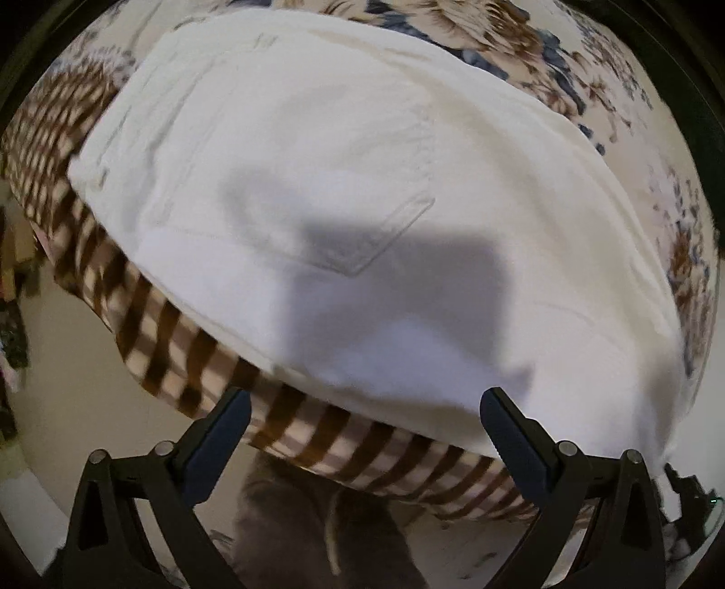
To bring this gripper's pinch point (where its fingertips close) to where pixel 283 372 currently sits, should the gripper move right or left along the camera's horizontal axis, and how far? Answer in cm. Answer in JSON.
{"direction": "left", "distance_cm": 5.2}

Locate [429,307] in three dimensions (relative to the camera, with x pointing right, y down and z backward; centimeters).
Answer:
(4.1, 0.2, -17.0)

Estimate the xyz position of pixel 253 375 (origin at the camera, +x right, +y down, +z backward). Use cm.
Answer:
(-7.3, 4.7, -16.8)

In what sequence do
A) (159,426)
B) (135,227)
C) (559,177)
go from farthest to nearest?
(159,426) → (559,177) → (135,227)

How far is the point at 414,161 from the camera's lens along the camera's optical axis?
163mm

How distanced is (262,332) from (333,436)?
0.084 metres

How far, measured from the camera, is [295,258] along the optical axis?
0.529 feet

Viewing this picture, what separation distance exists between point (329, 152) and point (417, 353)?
0.462 ft

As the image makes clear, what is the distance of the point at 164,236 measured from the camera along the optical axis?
0.496 ft

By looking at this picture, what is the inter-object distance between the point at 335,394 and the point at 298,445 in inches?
1.93

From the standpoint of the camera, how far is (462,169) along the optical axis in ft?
0.547

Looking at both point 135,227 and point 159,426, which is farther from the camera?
point 159,426

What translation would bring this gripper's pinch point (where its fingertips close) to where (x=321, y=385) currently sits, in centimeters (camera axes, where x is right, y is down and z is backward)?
(-2.7, 1.7, -3.9)

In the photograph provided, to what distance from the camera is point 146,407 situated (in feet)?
2.110

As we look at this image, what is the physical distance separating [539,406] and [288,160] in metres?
0.264

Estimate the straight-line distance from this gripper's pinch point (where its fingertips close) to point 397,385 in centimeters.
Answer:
5.0

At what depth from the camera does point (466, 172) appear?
0.167 metres

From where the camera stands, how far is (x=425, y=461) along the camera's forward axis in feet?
0.594

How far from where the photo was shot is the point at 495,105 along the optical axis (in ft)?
0.540

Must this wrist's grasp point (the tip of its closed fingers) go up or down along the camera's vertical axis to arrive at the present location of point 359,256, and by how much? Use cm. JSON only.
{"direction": "up", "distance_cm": 6.4}

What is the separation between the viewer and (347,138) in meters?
0.157

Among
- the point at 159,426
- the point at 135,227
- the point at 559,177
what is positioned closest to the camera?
the point at 135,227

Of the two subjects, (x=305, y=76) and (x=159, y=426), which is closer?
(x=305, y=76)

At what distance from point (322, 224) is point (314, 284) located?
0.037m

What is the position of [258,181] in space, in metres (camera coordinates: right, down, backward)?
(-0.067, -0.078, -0.154)

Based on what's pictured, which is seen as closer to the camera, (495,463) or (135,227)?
(135,227)

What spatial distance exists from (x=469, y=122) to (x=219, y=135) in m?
0.183
